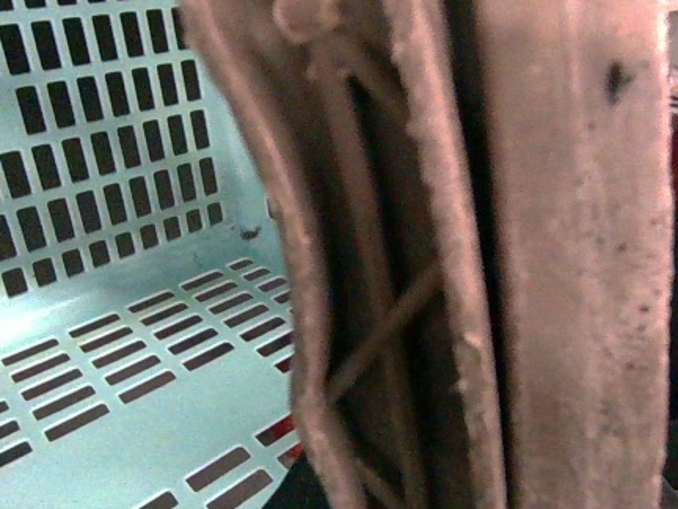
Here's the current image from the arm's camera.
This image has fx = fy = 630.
- Where along the depth axis is the spot at (233, 431), counting from the camera, in m? Answer in JSON.
- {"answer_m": 0.254}
- Judge whether the spot at (269, 281) lies more than 0.2 m away from the camera. Answer in JSON.
- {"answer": true}
- Find the depth of the spot at (72, 80). (Unit: m) Answer in JSON.
- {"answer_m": 0.297}
